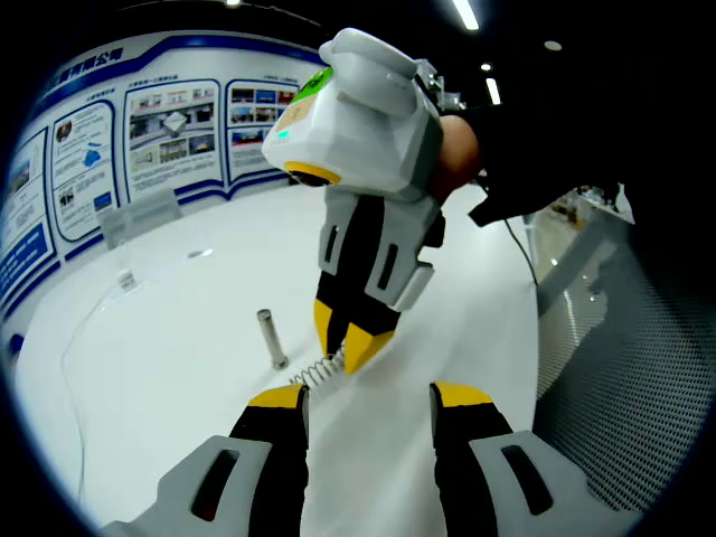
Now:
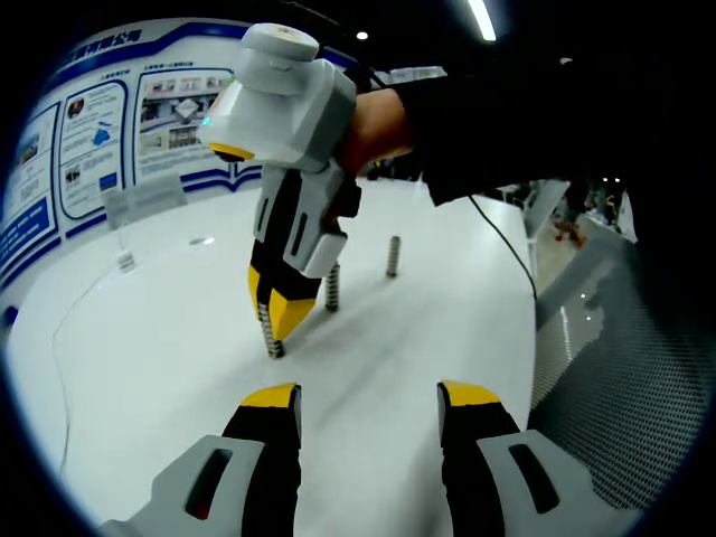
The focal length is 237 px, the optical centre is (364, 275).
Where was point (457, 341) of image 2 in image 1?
[460, 337]
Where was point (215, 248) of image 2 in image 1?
[215, 260]
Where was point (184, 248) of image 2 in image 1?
[183, 262]
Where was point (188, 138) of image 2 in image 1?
[179, 151]
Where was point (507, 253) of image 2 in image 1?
[506, 242]
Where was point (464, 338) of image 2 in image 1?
[468, 333]
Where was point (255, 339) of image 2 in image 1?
[262, 350]
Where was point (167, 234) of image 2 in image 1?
[165, 250]
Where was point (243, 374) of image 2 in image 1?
[253, 386]
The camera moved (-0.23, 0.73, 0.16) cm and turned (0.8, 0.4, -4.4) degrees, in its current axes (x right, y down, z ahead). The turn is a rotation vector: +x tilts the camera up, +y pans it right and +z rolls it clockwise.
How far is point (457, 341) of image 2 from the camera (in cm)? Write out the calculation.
Match in image 1: (460, 337)
Lens distortion: too large to triangulate
Depth by eye: about 22.6 cm
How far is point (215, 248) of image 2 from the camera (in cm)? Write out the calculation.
Match in image 1: (215, 260)
Lens distortion: too large to triangulate
Depth by eye: about 38.7 cm
